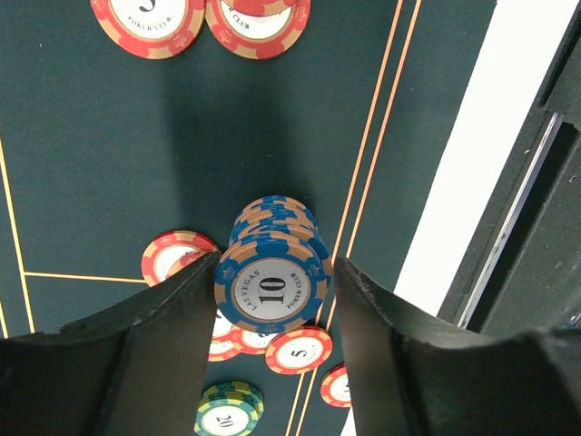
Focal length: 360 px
From the lens, pixel (x=379, y=47) is about 14.4 cm away.
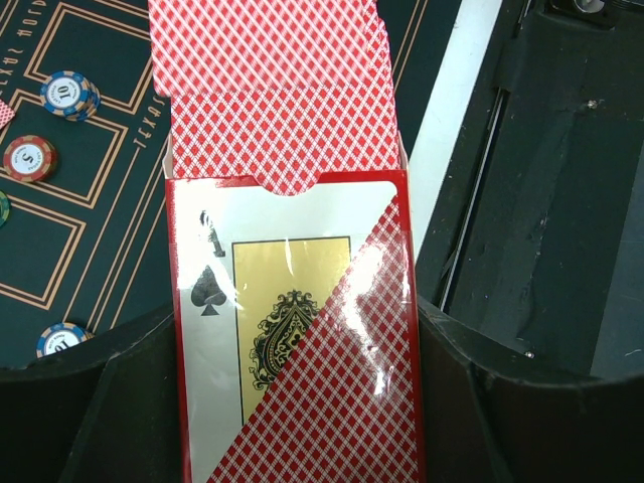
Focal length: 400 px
From the lens, pixel (x=175, y=194) is about 10.1 cm away.
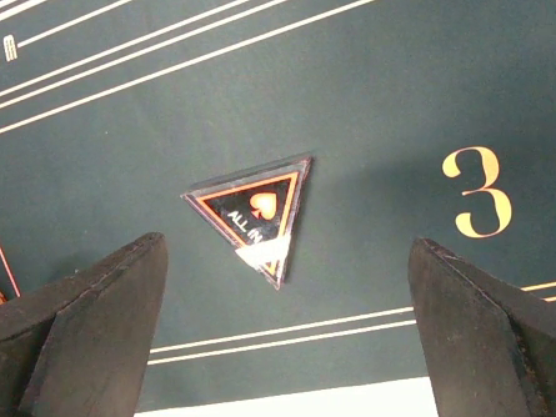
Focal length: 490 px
From the lens, pixel (x=439, y=40) is about 21.1 cm away.
